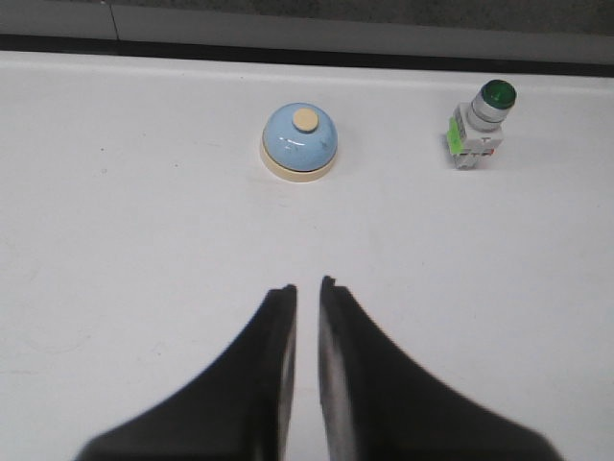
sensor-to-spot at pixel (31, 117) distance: 36.9 centimeters.
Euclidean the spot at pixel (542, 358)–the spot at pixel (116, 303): 29.9 centimeters.
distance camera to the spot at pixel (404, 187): 39.1 centimeters.
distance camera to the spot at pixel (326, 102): 42.3 centimeters.
